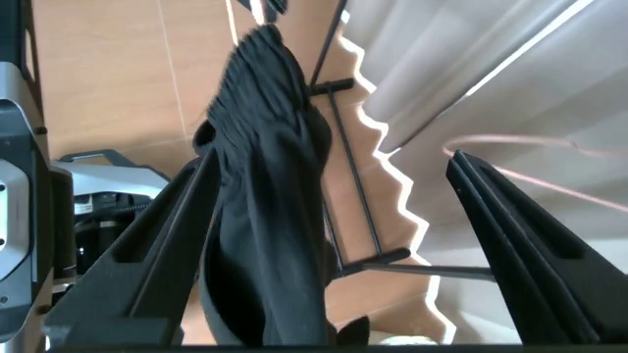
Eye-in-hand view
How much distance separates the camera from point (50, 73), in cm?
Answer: 118.7 centimeters.
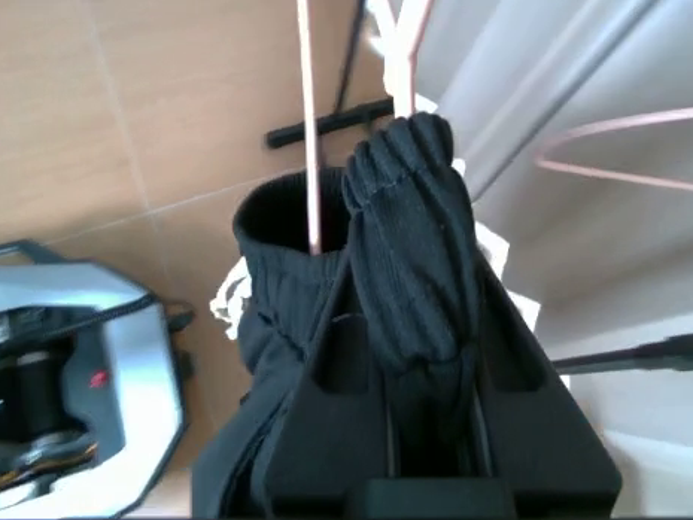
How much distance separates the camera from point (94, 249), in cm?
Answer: 117.6 centimeters.
